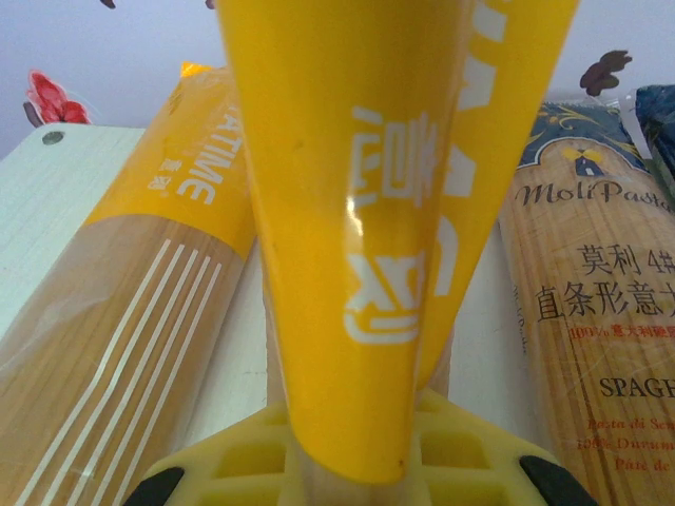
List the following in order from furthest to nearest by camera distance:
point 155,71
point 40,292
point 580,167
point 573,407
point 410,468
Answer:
point 155,71, point 580,167, point 40,292, point 573,407, point 410,468

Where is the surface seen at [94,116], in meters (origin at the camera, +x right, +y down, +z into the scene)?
(-0.295, -0.164, 0.487)

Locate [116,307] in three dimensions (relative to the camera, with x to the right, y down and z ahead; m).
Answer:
(-0.080, 0.019, 0.146)

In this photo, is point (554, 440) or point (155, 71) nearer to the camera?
point (554, 440)

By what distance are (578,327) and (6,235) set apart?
268 millimetres

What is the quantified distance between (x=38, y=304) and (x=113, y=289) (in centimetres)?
3.1

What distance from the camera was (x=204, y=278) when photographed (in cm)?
16.7

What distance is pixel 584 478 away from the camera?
11.6 cm

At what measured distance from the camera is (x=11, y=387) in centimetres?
12.6

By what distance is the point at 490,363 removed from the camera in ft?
0.527

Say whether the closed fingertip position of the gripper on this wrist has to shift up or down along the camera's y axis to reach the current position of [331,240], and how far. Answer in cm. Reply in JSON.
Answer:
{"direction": "up", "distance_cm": 3.8}

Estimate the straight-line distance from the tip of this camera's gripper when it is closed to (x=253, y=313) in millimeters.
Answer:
95

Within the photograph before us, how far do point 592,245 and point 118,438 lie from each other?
17.0 centimetres

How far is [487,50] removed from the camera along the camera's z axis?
0.200 feet

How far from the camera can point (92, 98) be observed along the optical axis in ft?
1.534

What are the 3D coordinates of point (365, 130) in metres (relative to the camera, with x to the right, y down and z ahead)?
(0.003, -0.015, 0.051)

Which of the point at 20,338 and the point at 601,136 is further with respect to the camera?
the point at 601,136

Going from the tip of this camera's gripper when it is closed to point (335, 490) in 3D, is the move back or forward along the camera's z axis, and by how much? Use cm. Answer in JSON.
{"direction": "back", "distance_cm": 3.2}

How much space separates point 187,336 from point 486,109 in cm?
13.0

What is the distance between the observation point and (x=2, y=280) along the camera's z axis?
0.193 meters

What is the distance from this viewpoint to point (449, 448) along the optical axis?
0.230 ft

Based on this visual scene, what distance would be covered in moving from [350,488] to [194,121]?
0.669 ft

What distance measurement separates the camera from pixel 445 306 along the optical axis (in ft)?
0.250

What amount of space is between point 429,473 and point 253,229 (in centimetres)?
15.5

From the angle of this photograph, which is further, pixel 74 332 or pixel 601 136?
pixel 601 136

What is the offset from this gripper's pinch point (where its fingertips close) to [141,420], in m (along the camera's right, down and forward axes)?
(-0.066, 0.017, 0.038)

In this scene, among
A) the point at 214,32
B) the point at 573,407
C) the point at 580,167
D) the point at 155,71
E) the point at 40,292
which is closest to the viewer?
the point at 573,407
